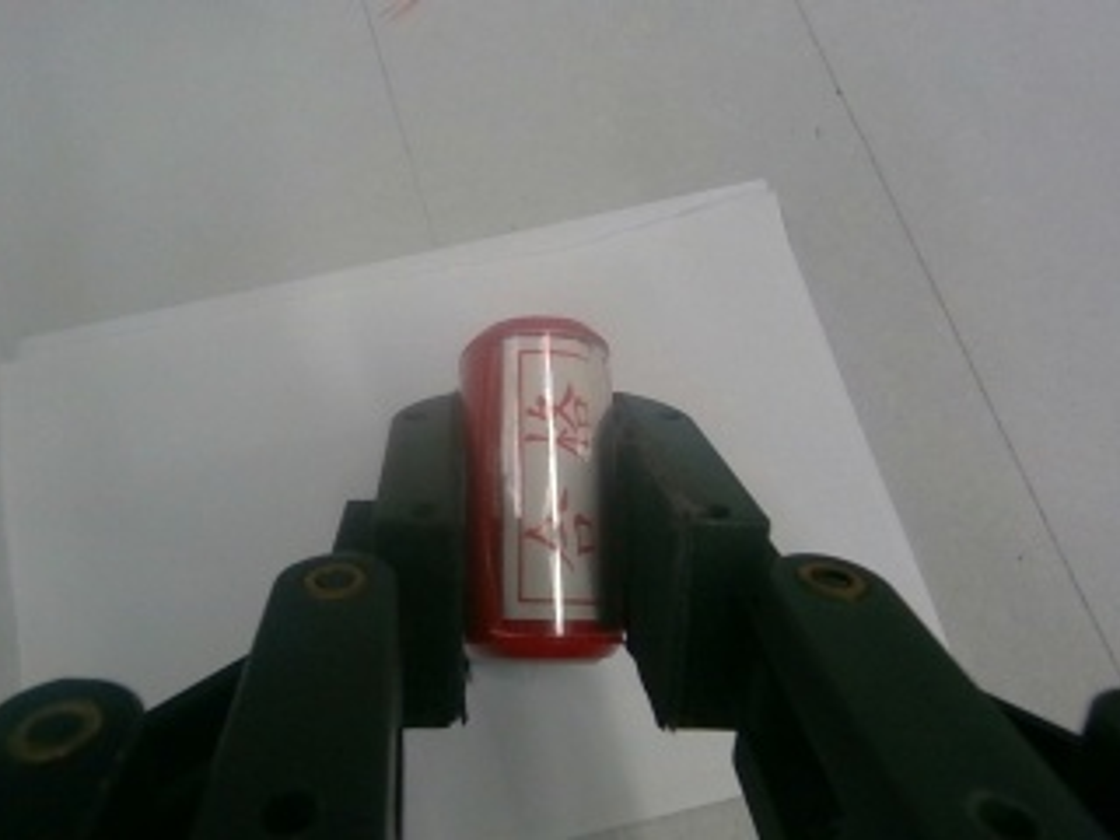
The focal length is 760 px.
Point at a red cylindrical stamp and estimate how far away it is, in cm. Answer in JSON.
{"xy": [533, 365], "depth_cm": 9.5}
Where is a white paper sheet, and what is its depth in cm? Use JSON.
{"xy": [197, 414], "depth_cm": 13.9}
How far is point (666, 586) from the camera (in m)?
0.077
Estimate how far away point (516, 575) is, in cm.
8.7
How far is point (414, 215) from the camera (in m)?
0.151
